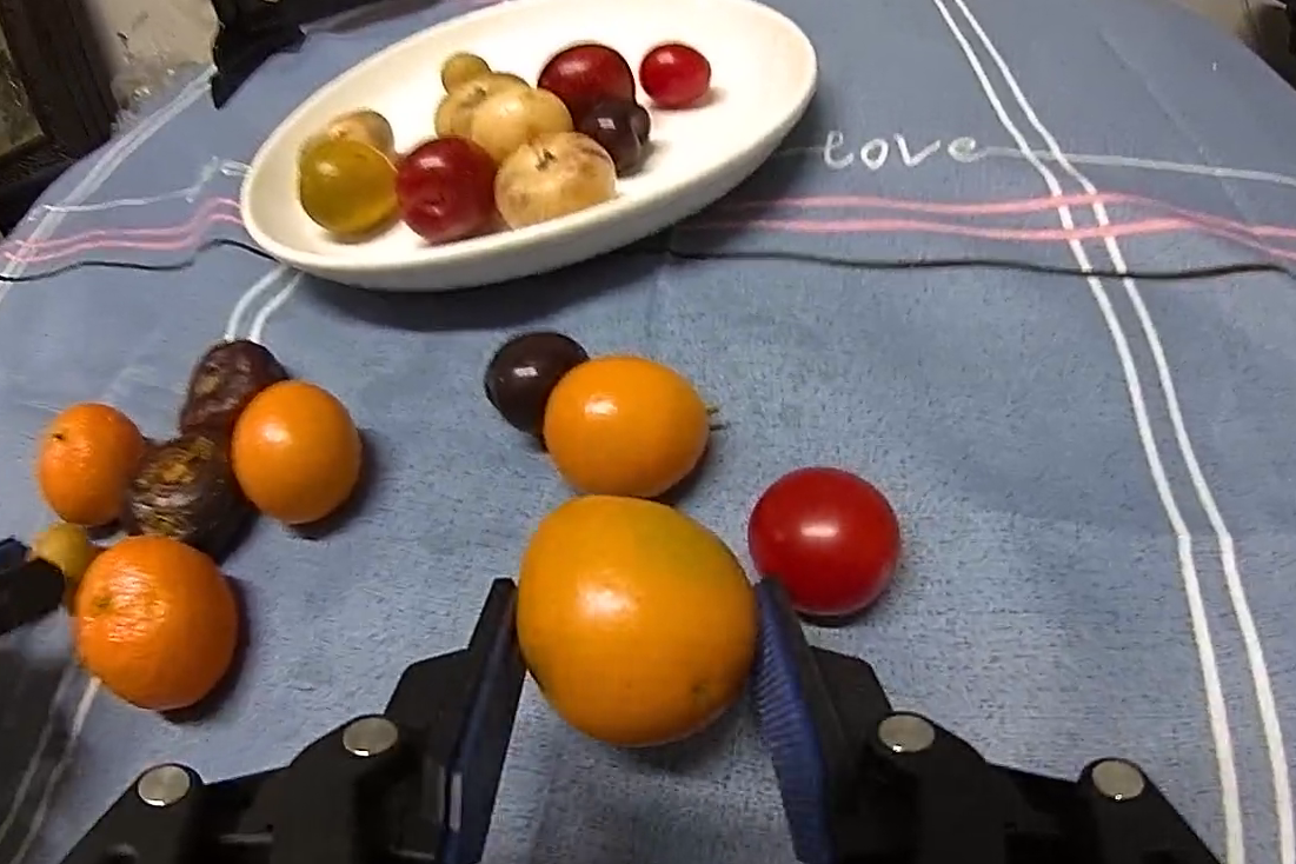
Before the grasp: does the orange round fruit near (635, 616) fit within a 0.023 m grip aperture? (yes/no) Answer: No
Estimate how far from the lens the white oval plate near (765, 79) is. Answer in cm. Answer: That's 28.7 cm.
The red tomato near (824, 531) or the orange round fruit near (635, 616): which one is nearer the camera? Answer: The orange round fruit is in front.
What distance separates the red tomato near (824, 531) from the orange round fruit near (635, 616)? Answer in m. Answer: 0.055 m
